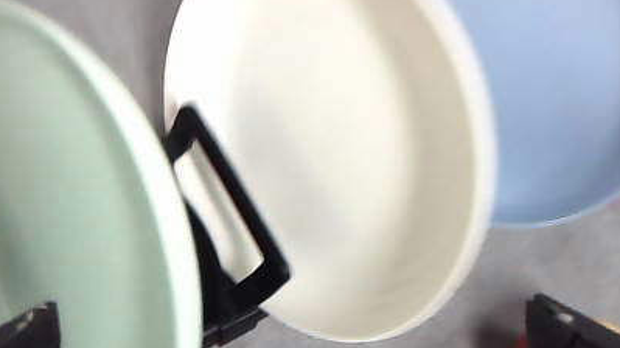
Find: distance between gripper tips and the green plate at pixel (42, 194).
19.0 centimetres
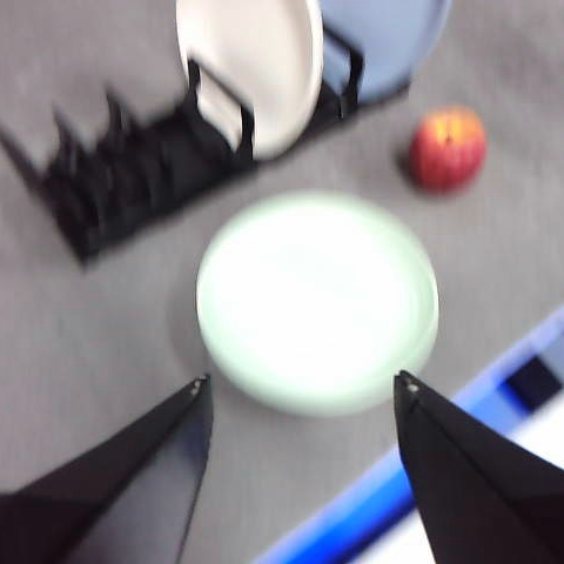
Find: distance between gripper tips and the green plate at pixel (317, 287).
33.2 centimetres
